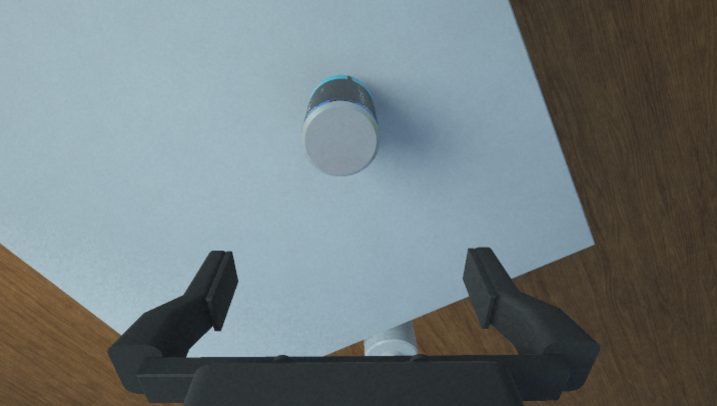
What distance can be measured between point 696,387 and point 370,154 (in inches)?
88.48

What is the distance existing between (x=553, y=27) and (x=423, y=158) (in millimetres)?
778

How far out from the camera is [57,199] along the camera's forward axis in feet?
1.658

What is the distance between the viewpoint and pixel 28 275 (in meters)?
1.376

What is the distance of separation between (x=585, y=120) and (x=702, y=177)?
17.95 inches

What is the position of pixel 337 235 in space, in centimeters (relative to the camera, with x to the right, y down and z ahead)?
(-2.9, 4.5, 54.8)

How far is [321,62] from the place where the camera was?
17.00 inches

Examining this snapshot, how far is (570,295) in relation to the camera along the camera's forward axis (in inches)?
58.98

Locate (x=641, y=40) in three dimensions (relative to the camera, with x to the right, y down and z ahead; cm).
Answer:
(72.5, -41.6, 105.1)

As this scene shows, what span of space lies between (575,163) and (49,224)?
129.7cm

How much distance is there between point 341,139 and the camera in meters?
0.361

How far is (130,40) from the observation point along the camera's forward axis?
0.413 meters

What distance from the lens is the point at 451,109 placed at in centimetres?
46.4

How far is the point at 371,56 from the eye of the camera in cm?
43.1

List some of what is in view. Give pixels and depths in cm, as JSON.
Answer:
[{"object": "can", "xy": [340, 127], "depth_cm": 35.5}]
